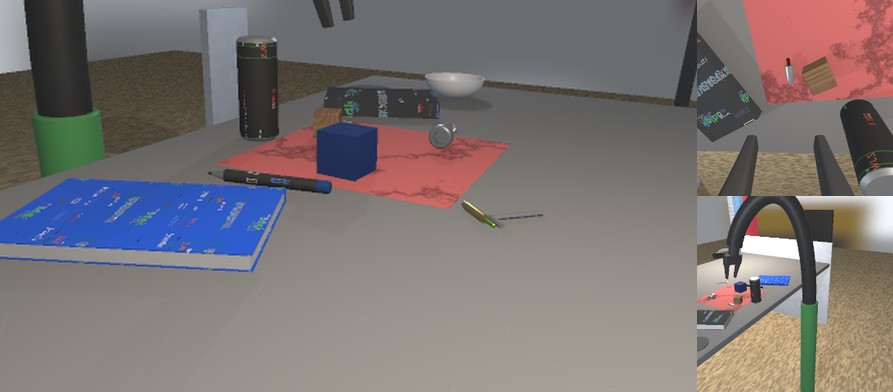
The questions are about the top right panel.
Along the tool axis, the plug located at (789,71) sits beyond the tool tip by 14 centimetres.
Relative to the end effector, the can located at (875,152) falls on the right.
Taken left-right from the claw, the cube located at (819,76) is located 4 centimetres right.
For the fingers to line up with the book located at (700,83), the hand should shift 14 centimetres left.
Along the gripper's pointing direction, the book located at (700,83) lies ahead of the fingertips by 15 centimetres.
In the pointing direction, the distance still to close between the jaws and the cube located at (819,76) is 11 centimetres.
